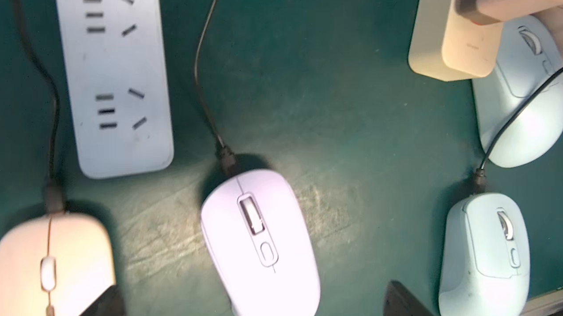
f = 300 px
(1) To bring the white power strip at (115,63) to the middle of the view, should the image content be dragged right or left?
Solution: Right
(2) Would you need to subtract from the white power strip at (115,63)'s x-coordinate to reach the centre's x?
Solution: No
